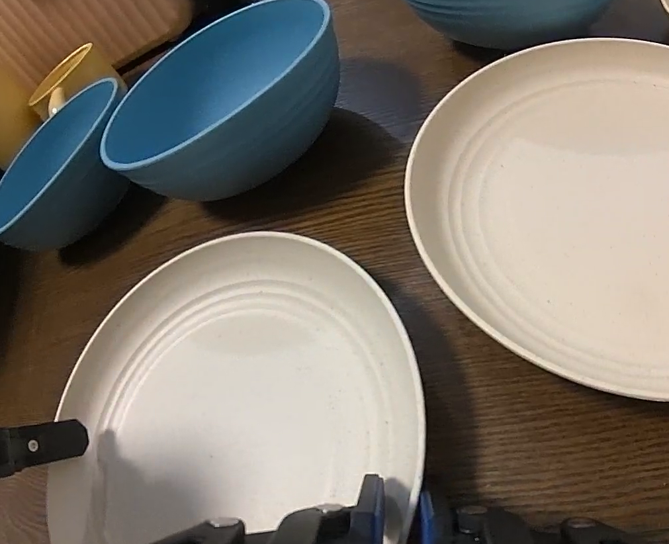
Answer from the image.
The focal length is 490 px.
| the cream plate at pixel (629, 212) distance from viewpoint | 0.186 m |
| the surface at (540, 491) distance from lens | 0.152 m |
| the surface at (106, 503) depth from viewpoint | 0.188 m |
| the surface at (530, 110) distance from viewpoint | 0.231 m |
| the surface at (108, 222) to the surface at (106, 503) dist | 0.238 m |
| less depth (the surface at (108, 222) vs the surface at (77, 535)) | The surface at (77, 535) |
